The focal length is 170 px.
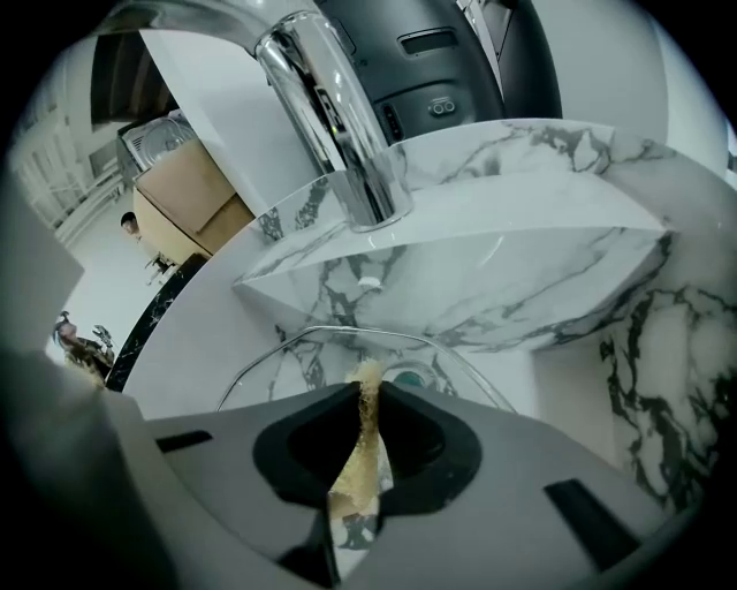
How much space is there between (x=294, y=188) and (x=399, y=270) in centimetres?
66.9

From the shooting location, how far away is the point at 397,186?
9.6 centimetres

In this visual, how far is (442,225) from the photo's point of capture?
81mm

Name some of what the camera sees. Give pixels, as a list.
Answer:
- white marble sink [553, 229]

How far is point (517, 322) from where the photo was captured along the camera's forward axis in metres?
0.100

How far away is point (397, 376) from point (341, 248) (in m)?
0.134

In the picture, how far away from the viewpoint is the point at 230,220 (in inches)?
17.88

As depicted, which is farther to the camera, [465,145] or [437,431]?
[465,145]

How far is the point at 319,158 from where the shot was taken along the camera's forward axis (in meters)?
0.086

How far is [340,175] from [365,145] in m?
0.023

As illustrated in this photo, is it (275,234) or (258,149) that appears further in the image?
(258,149)

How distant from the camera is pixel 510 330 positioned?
0.109 metres

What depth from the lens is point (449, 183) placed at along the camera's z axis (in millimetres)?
113

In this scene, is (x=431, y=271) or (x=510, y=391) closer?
(x=431, y=271)

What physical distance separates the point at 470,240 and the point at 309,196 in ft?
0.509

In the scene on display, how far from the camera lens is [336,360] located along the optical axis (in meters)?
0.209

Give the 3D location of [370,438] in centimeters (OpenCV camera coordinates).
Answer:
(0.0, 9.3, 9.5)

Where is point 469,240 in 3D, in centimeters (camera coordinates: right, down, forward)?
(4.4, -2.5, 7.0)
